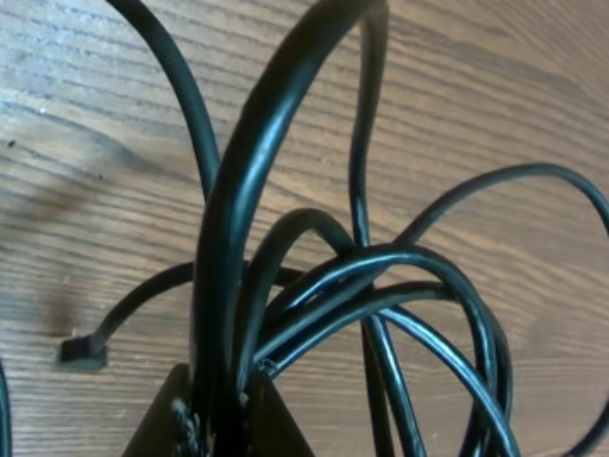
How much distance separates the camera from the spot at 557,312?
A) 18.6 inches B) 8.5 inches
A
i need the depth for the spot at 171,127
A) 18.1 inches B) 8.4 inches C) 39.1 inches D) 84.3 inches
B
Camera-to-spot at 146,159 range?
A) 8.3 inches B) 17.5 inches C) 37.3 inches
A
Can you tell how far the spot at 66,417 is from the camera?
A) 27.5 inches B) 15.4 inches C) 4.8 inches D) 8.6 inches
D
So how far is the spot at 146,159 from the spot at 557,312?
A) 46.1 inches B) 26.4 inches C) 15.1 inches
C
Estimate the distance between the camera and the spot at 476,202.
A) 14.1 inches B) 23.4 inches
A
